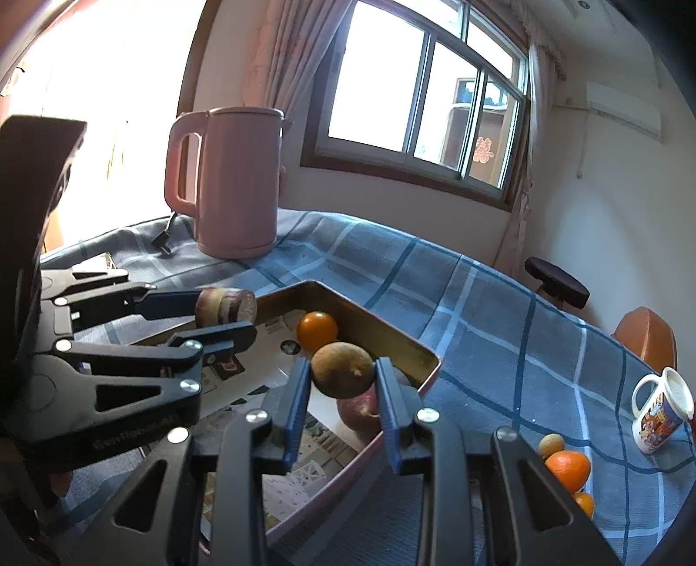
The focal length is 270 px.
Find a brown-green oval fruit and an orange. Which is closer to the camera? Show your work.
Brown-green oval fruit: at (342, 368), depth ≈ 10.9 cm
Orange: at (317, 329), depth ≈ 22.8 cm
Depths: 10.9 < 22.8
Closer to the camera: brown-green oval fruit
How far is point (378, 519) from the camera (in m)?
0.118
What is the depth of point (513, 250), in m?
1.983
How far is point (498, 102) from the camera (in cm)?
140.1
